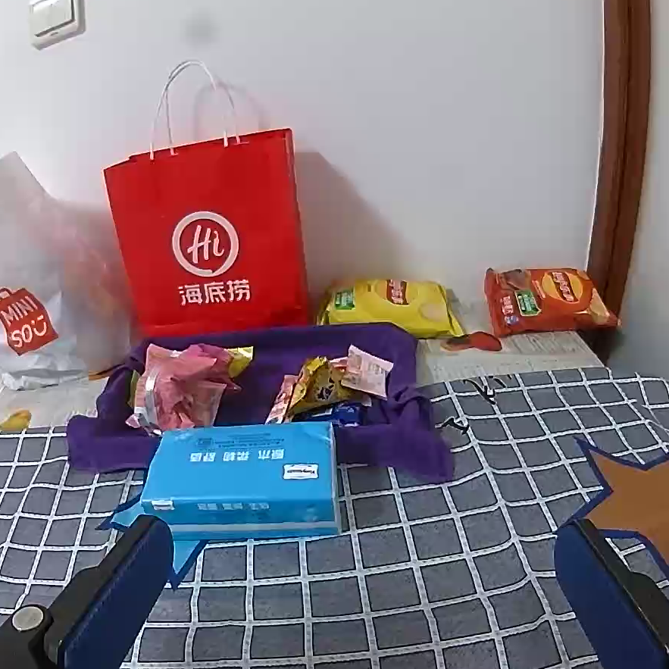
farther from camera: the white plastic bag at (37, 271) or the blue tissue pack?
A. the blue tissue pack B. the white plastic bag
Answer:
B. the white plastic bag
depth check: the yellow chip bag at (416, 306) vs the red paper bag at (205, 217), which is farther
A. the red paper bag B. the yellow chip bag
Answer:
B. the yellow chip bag
Give me the width of the blue tissue pack, please.
A. 9.5 cm B. 20.5 cm C. 95.1 cm D. 44.1 cm
Answer:
A. 9.5 cm
